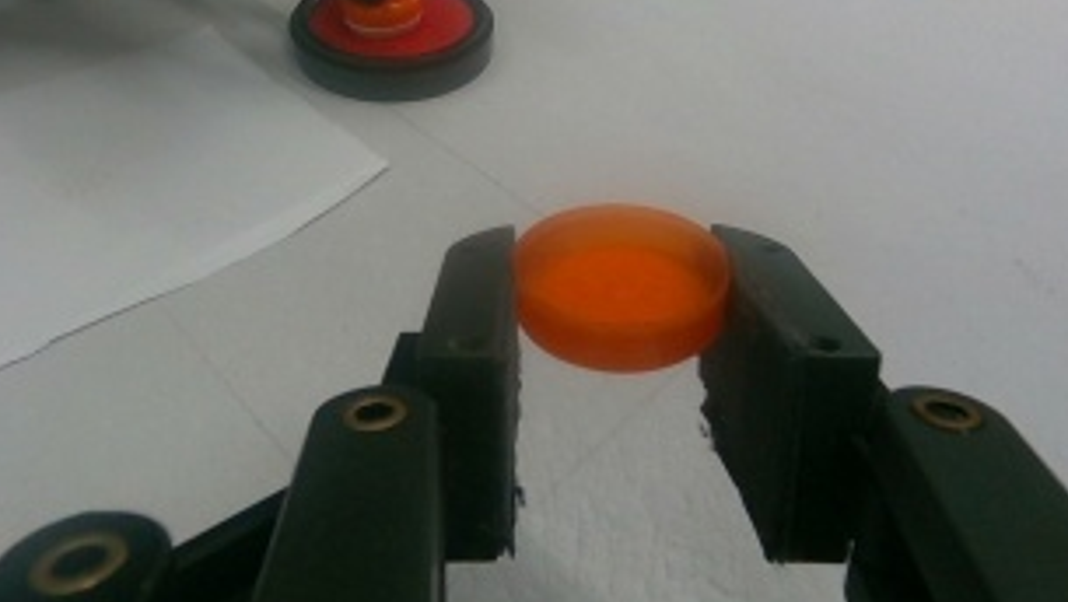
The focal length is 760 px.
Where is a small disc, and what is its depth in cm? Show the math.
Location: (393, 68)
Opposite edges: (292, 36), (491, 36)
Apparent size = 491 - 292 = 199 px
Real size ≈ 6.5 cm
Distance from the camera = focal length × real size / apparent size = 760 × 6.5 / 199 = 24.8 cm
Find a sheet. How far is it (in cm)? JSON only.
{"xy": [57, 201], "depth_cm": 20.5}
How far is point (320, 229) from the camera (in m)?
0.204
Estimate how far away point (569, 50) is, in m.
0.275
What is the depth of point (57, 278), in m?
0.186
